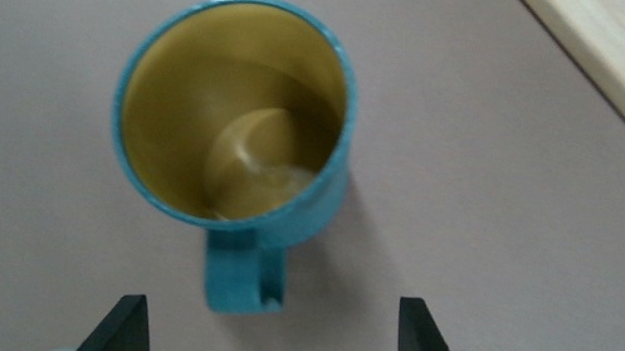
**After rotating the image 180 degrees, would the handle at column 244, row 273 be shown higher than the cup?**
Yes

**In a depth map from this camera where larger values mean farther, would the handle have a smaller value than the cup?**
Yes

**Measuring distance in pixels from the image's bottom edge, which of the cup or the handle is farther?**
The cup

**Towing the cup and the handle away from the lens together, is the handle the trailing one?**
Yes

